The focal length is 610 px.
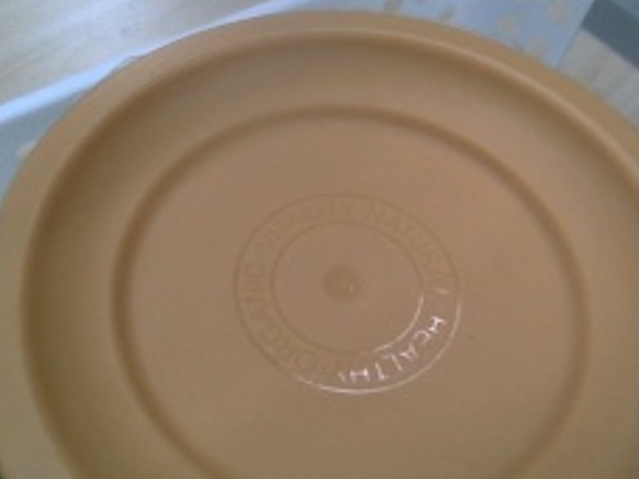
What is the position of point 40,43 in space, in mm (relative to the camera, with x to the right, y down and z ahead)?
(-127, -90, 267)

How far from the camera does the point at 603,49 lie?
297 mm

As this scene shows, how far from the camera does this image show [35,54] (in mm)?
263

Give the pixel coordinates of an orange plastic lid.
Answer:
(362, 298)

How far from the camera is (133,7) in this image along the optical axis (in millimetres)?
285

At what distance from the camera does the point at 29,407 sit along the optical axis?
0.057 meters

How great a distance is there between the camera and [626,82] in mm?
288

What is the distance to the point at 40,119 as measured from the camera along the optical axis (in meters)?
0.153

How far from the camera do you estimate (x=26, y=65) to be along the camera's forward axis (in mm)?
259

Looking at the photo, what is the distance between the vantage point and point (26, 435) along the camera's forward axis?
0.183ft
